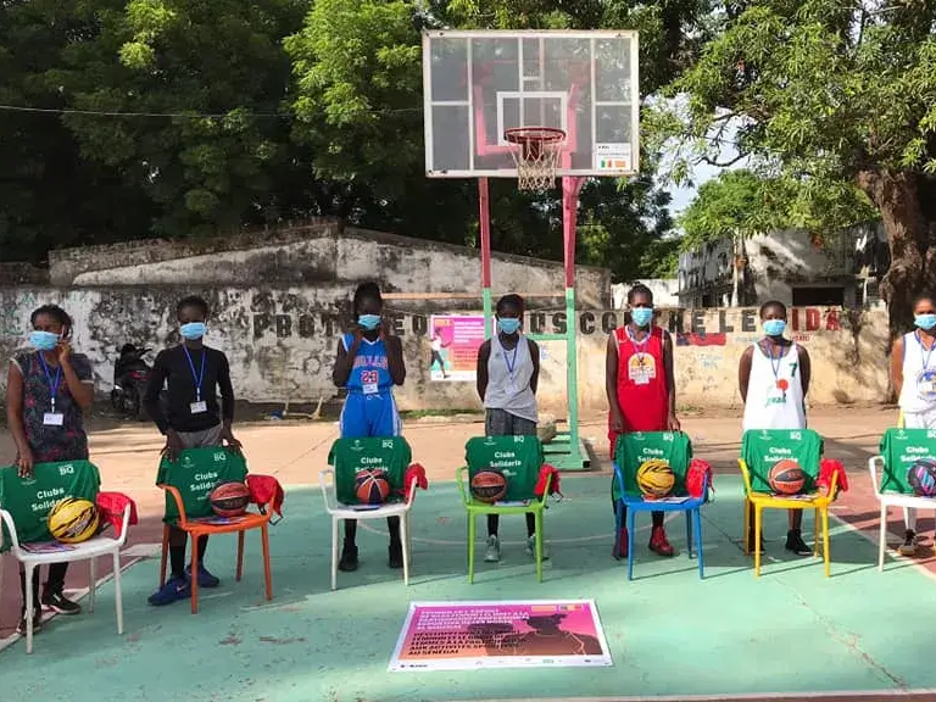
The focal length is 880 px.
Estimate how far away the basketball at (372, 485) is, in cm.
541.8
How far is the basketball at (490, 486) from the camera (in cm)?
543.4
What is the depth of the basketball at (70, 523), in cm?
465.2
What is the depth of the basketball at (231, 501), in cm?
505.1
